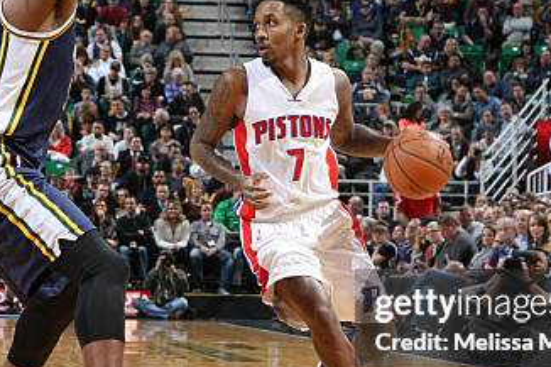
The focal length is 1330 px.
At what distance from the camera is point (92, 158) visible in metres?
16.6

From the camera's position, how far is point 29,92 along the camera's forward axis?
4.90 metres

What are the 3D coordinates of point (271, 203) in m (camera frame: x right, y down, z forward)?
(-0.02, 0.09, 5.87)

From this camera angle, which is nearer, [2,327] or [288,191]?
[288,191]

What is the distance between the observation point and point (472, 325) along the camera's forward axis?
37.5 feet

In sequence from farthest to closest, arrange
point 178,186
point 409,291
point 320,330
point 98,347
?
point 178,186
point 409,291
point 320,330
point 98,347

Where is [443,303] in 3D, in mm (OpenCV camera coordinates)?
(1478, 1055, 11680)

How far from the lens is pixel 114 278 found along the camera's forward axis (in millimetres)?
4619

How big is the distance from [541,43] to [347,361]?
1585 cm

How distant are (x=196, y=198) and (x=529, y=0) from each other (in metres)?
7.43

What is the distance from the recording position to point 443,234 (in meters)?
13.0

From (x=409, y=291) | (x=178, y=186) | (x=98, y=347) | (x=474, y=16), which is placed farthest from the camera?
(x=474, y=16)

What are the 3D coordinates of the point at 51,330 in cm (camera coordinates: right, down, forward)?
(-85, 56, 503)

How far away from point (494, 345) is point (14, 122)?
6571mm

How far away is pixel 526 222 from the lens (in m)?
12.0

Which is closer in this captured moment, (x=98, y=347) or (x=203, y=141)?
(x=98, y=347)

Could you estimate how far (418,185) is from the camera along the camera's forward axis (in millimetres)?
6039

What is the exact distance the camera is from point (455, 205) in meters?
17.7

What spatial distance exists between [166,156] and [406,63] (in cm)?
462

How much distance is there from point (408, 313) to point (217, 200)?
4782mm

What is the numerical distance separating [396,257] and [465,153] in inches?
166

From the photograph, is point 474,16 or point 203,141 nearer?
point 203,141

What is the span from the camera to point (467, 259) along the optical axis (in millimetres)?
12587
